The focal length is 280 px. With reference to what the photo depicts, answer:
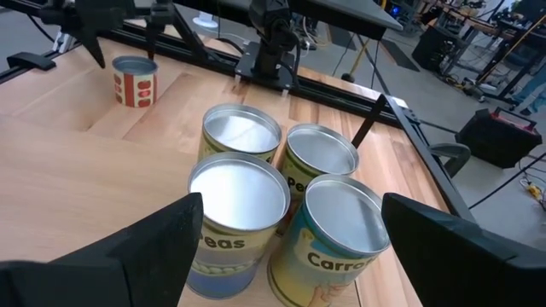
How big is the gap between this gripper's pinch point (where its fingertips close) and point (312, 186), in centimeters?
9.5

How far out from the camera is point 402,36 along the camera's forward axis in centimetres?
466.3

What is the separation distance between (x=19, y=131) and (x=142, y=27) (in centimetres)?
41.9

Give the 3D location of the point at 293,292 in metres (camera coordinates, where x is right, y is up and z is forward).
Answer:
(0.018, -0.108, 0.215)

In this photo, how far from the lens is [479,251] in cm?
6.4

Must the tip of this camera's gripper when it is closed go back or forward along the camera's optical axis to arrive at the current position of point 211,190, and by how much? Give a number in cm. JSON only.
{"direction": "forward", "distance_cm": 6.5}

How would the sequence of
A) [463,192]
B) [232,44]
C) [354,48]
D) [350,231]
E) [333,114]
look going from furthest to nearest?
1. [354,48]
2. [463,192]
3. [232,44]
4. [333,114]
5. [350,231]

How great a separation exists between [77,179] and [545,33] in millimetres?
4243

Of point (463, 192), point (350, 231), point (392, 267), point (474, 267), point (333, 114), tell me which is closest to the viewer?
point (474, 267)

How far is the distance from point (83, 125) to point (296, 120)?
34.7 cm

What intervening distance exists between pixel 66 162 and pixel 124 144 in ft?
0.193

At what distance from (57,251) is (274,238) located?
0.181 meters

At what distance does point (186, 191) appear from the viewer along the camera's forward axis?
0.294m

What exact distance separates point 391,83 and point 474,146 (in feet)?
3.611

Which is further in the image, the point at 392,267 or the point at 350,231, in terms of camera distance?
the point at 392,267

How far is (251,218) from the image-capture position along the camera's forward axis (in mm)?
168

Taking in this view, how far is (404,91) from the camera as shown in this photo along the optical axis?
299.1 centimetres

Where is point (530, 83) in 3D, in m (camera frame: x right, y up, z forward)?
(3.022, 0.825, 3.199)

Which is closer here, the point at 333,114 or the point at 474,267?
the point at 474,267

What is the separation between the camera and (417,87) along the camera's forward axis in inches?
126.12

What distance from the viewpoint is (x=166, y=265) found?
7.6cm

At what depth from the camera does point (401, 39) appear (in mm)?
4523

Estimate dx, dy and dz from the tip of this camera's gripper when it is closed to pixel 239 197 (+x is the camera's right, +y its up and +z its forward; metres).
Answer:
(-0.031, -0.009, 0.069)

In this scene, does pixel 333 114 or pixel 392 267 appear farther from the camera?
pixel 333 114

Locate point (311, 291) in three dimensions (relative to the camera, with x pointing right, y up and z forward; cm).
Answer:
(3.0, -10.2, 20.5)

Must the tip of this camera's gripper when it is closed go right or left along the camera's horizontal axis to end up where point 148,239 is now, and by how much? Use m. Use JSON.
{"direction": "left", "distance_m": 0.041}

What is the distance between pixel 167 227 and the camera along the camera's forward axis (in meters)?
0.076
